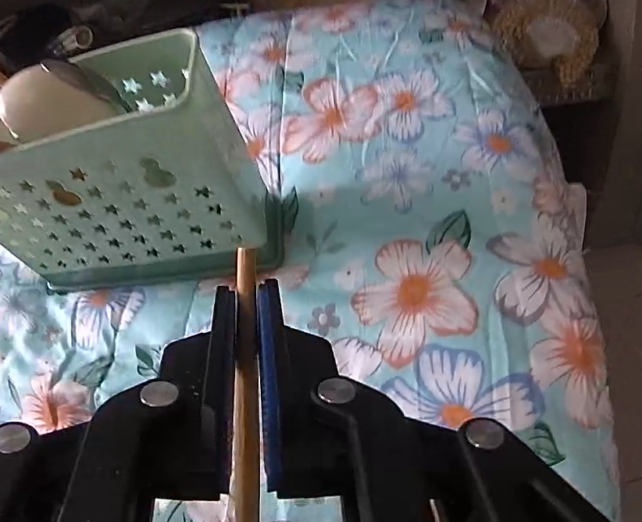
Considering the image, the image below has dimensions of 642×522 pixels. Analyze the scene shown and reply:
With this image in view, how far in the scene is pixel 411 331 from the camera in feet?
0.801

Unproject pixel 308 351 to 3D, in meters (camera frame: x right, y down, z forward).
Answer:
(-0.002, 0.019, 0.100)

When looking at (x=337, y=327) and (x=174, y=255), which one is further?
(x=174, y=255)

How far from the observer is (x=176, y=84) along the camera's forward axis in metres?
0.241

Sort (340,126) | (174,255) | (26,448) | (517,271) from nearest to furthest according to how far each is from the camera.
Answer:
(26,448) → (517,271) → (174,255) → (340,126)

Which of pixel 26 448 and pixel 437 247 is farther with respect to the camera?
pixel 437 247

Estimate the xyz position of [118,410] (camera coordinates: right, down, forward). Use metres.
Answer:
(-0.033, 0.027, 0.074)

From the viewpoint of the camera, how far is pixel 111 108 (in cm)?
21.7

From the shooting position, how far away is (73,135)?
0.620 feet

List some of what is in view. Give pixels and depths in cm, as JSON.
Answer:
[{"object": "mint-green utensil basket", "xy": [122, 205], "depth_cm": 24.1}]

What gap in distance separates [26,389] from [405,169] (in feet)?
0.949

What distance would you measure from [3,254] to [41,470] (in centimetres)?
36.0

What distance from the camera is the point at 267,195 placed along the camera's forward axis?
12.09 inches

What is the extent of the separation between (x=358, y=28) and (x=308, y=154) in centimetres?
14.3

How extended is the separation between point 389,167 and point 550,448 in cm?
19.4

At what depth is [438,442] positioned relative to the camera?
0.262 ft

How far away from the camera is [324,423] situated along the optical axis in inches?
3.24

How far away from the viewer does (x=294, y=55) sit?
1.211 ft
